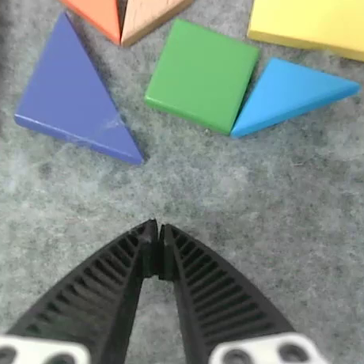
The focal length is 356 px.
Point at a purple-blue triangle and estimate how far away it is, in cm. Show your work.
Location: (76, 99)
Edge pixels: (28, 128), (105, 86)
Span in the image = √((105 − 28)² + (128 − 86)²) = 88 px
Actual span ≈ 3.2 cm
Distance = focal length × actual span ÷ span in the image = 356 × 3.2 ÷ 88 = 12.9 cm
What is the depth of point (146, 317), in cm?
12.9
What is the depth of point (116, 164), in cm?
13.4
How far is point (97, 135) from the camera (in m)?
0.129
